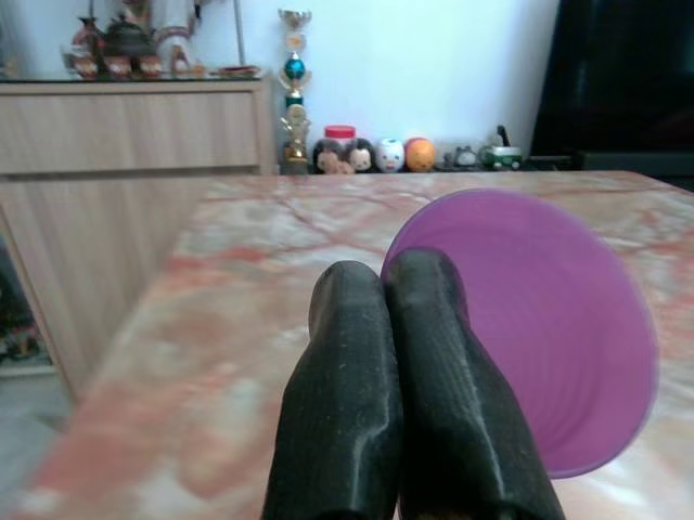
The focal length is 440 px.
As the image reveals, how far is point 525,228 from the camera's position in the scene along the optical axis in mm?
132

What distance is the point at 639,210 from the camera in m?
0.689

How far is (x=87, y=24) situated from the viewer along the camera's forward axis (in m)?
0.933

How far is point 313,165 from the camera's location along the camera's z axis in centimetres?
144.9

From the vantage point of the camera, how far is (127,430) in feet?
0.922

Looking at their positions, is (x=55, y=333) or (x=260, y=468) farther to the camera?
(x=55, y=333)

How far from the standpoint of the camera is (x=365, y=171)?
144.2 centimetres

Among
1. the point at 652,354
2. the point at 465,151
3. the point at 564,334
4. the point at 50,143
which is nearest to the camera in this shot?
the point at 652,354

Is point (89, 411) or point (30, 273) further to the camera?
point (30, 273)

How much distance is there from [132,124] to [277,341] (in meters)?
0.714

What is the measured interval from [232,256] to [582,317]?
0.440 metres

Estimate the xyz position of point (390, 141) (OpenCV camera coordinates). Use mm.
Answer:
(134, -392, 1442)

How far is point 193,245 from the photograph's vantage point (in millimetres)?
546

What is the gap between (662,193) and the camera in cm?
79.1

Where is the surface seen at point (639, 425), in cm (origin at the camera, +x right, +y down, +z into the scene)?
(7.1, 4.0, 10.7)

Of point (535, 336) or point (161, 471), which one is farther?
point (161, 471)

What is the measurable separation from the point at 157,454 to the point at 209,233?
360 mm

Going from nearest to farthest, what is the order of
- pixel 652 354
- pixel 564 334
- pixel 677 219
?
pixel 652 354 < pixel 564 334 < pixel 677 219

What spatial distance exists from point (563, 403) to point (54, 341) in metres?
1.269

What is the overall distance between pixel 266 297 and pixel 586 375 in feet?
1.126

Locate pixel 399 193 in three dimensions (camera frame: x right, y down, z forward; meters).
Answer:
(0.084, -0.115, 0.749)

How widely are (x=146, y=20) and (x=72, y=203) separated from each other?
50.9 cm

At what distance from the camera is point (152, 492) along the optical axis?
0.243 meters
